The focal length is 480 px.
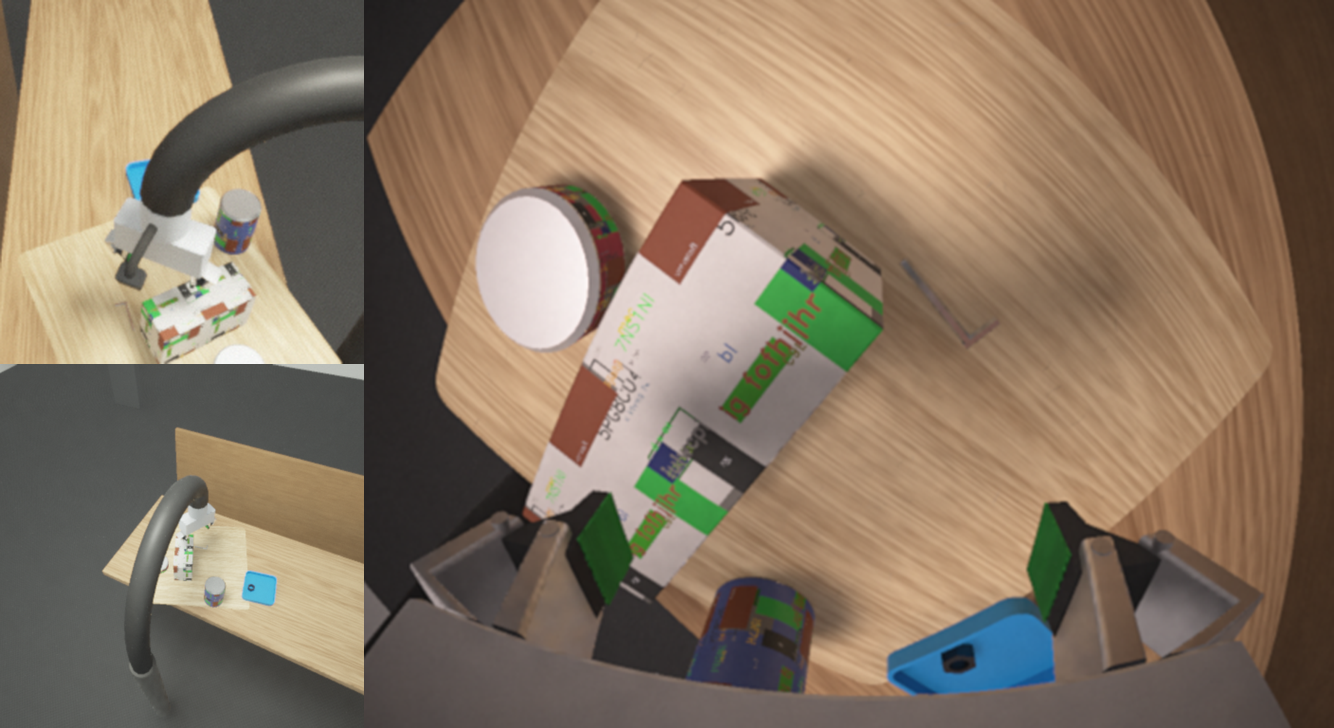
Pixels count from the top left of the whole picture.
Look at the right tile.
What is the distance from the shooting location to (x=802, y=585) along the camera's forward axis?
0.306m

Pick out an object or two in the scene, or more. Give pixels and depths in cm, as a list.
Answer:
- tray (995, 652): 32.5 cm
- nut (959, 655): 30.9 cm
- hex key (946, 309): 22.6 cm
- can (550, 265): 19.6 cm
- box (705, 365): 14.2 cm

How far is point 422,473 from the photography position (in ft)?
5.026

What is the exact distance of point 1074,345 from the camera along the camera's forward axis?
233 millimetres

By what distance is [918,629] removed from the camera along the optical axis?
320mm

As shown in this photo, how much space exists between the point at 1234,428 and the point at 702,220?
0.330m

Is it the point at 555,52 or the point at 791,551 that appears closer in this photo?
the point at 555,52

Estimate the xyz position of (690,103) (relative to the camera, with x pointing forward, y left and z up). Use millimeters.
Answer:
(199, 76, 124)

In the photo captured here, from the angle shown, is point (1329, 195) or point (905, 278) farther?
point (1329, 195)

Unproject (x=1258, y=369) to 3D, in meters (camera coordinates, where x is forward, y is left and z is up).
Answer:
(0.230, -0.259, -0.004)

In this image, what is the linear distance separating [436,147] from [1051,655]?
58.9 cm

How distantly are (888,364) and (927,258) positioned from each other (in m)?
0.056

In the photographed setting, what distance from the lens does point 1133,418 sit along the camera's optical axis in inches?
9.70

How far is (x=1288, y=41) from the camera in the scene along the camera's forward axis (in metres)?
0.224

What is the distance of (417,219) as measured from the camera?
0.732ft

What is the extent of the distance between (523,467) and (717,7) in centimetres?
31.8

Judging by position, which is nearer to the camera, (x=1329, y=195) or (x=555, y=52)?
(x=555, y=52)

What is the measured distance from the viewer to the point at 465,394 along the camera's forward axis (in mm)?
270
